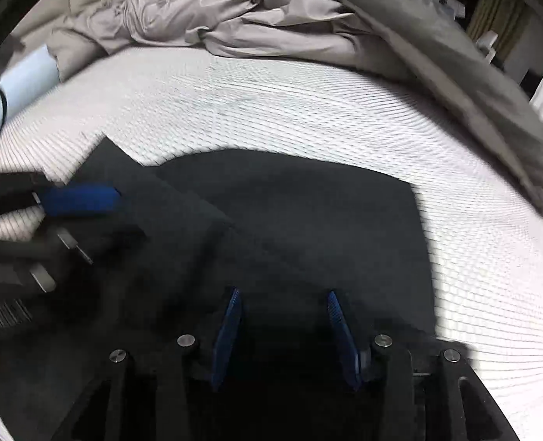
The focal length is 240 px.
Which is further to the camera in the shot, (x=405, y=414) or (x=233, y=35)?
(x=233, y=35)

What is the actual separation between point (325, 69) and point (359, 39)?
0.104 metres

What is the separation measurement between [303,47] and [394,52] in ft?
0.574

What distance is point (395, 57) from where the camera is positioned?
1.053 feet

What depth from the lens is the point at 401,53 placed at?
0.289 meters

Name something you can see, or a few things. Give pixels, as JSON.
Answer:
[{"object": "pale blue cylindrical bolster", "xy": [17, 94]}, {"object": "pants", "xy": [294, 218]}]

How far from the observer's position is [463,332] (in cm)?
11.0

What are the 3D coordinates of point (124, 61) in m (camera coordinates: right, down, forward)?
(-0.364, -0.396, 0.396)

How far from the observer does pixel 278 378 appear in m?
0.108

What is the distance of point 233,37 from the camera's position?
0.370 meters

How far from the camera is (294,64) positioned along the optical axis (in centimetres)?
37.4

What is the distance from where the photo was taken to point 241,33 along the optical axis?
365 mm

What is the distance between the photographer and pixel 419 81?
324 mm

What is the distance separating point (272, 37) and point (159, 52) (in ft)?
0.934

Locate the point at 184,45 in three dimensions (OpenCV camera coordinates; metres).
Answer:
(-0.214, -0.427, 0.426)

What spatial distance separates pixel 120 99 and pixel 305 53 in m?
0.339
